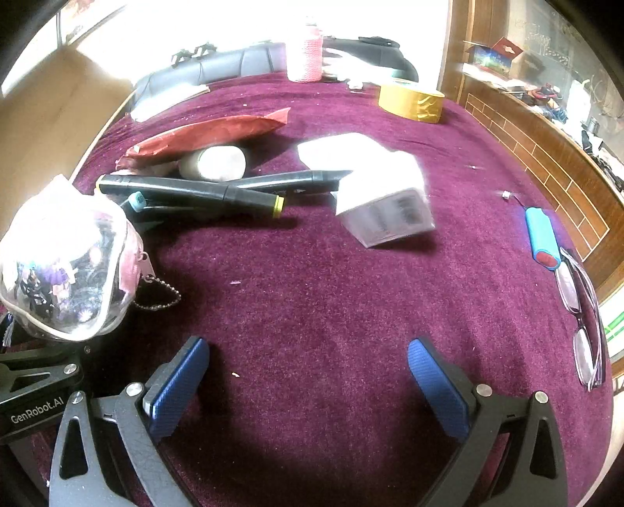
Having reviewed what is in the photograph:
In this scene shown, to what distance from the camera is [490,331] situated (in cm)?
11.2

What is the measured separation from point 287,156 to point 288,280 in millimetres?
141

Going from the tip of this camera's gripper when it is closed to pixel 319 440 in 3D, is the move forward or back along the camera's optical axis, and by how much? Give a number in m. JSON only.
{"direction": "back", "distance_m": 0.041}

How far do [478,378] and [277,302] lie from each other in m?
0.12

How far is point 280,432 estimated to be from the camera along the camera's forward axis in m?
0.09

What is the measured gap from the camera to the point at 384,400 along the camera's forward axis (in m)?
0.10

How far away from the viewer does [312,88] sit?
0.38m

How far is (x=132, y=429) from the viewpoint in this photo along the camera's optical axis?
0.04 meters

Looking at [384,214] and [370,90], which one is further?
[370,90]

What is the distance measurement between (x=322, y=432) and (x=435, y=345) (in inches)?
2.87

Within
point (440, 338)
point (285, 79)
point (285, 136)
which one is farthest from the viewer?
point (285, 79)

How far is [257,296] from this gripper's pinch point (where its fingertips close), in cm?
3.6

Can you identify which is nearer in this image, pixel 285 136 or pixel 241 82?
pixel 285 136

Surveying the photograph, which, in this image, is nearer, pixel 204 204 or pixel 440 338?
pixel 440 338

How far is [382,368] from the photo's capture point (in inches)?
4.20

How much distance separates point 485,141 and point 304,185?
1.140 ft

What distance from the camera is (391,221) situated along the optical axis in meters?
0.13

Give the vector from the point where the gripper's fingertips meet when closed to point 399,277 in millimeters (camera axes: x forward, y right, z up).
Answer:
(7, 53, 31)

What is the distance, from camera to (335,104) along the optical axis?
314 mm

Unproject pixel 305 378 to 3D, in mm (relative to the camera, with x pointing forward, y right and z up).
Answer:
(105, -1, -52)

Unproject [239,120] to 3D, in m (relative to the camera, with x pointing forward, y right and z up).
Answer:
(0.178, -0.061, 0.131)

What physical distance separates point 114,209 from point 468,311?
0.696 feet

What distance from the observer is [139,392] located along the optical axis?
6.1 centimetres

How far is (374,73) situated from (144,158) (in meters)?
0.46

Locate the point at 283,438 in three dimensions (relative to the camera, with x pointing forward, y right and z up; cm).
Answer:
(8.9, -1.1, -7.7)

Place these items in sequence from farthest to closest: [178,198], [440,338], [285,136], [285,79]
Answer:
1. [285,79]
2. [285,136]
3. [178,198]
4. [440,338]

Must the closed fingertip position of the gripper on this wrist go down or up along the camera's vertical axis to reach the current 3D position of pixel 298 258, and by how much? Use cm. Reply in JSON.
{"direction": "up", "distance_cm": 4.3}
